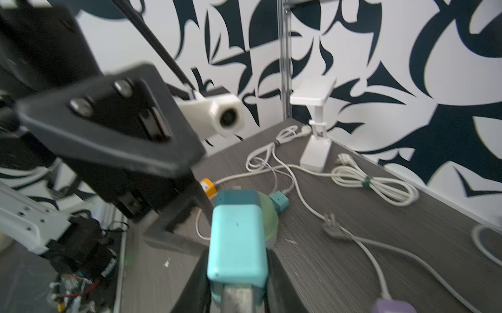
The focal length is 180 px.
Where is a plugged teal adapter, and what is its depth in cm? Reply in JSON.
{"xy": [279, 199], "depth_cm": 44.6}
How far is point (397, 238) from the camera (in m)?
0.35
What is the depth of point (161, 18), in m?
0.50
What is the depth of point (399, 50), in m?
0.39
